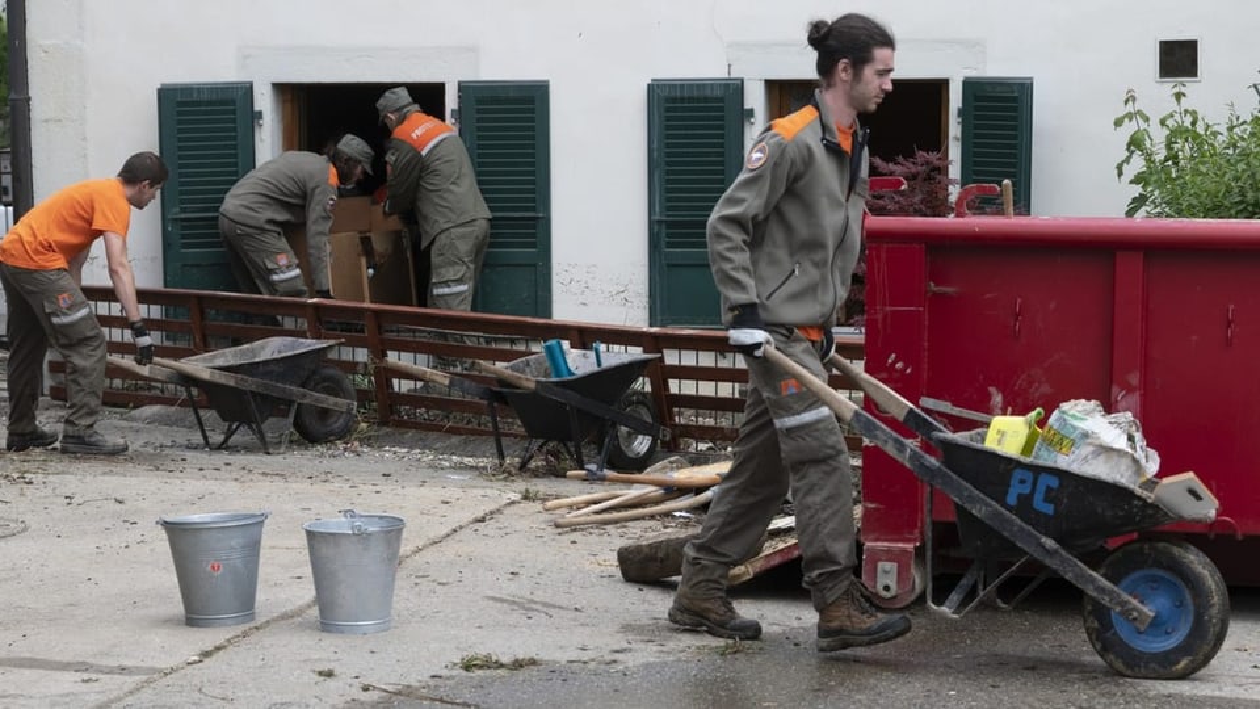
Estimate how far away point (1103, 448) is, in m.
5.500
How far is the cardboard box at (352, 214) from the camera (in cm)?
1343.8
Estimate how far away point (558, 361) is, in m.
9.695
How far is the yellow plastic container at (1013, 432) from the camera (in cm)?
565.6
